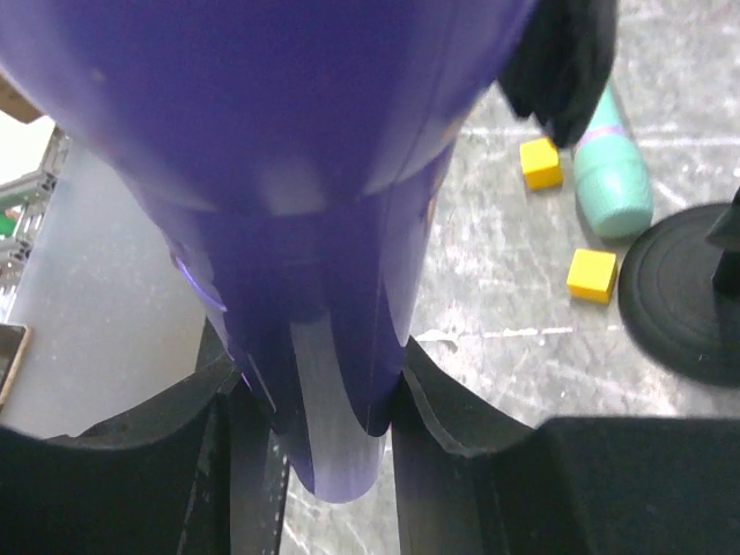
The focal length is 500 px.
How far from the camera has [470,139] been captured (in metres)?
0.442

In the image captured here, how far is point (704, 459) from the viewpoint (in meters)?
0.033

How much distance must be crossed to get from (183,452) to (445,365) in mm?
320

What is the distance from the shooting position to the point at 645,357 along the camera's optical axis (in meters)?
0.317

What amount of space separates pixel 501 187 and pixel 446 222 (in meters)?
0.051

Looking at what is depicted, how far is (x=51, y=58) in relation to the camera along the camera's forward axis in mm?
36

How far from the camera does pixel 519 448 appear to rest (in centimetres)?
4.1

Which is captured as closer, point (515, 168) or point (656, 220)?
point (656, 220)

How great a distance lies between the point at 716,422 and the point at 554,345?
0.327 m

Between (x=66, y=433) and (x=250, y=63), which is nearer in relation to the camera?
(x=250, y=63)

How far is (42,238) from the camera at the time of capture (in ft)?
2.339

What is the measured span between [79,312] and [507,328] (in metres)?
0.513

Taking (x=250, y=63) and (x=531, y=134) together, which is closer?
(x=250, y=63)

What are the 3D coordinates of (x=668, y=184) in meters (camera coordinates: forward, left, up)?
(0.352, -0.206, 0.064)

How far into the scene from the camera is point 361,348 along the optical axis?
79mm

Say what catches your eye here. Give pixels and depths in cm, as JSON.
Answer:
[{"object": "purple handle", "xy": [319, 232], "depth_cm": 5.3}]

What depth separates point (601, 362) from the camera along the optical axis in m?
0.327

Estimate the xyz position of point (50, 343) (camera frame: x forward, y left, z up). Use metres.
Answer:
(0.600, 0.395, -0.082)
